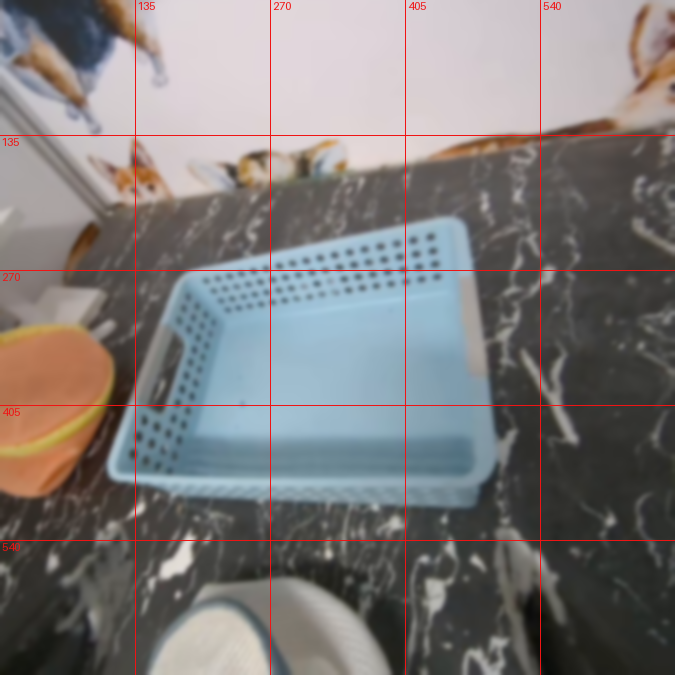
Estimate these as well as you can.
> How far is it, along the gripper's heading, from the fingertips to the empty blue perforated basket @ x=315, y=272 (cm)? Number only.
32.8
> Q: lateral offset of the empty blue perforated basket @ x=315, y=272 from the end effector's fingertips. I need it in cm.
left: 0.2
